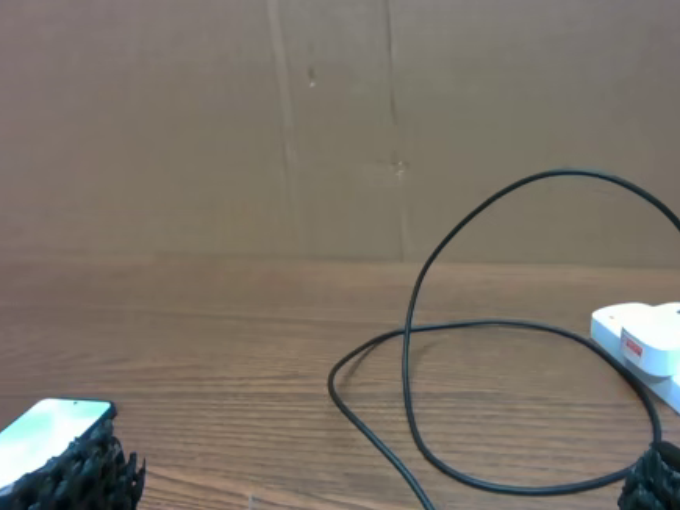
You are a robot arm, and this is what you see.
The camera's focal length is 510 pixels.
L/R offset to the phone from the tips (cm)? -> 26.9 to the left
